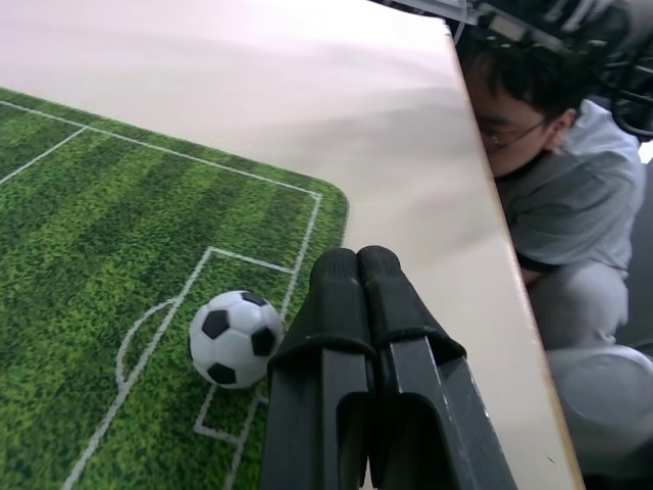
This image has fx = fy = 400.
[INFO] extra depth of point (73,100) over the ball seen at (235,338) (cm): 10.0
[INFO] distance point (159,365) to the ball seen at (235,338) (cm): 2.4
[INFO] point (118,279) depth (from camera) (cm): 12.1
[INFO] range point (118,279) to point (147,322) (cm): 1.9
